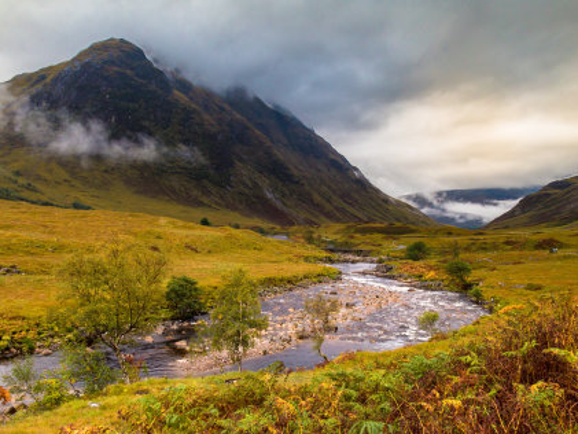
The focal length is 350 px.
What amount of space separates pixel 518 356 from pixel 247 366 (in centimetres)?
3087

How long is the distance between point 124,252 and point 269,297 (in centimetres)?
3271

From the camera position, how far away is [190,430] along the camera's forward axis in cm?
657

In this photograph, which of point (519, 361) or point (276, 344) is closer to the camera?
point (519, 361)

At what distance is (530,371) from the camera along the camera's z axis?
701 cm

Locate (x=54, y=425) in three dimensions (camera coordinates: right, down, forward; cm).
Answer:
(-936, 849, 1454)

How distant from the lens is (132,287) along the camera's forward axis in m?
32.3

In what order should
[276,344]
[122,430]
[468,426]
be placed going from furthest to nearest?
[276,344] → [122,430] → [468,426]

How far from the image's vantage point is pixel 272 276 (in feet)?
261

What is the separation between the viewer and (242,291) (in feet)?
110

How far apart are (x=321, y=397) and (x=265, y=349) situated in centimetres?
3305

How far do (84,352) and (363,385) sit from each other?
2948cm

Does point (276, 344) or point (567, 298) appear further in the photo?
point (276, 344)

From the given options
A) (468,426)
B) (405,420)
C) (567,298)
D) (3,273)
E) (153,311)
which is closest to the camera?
(468,426)

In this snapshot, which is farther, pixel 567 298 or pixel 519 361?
pixel 567 298

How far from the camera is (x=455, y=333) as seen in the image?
31400mm

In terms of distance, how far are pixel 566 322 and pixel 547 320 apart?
0.51 meters

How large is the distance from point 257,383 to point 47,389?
690 inches

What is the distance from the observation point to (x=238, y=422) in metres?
6.01

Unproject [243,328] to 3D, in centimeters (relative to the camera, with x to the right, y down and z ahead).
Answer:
(-394, 1039, 3186)

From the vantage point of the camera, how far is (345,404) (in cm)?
694

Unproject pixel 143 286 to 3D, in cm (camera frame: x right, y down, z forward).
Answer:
(-1299, 656, 3308)

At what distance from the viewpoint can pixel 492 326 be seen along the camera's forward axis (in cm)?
1188
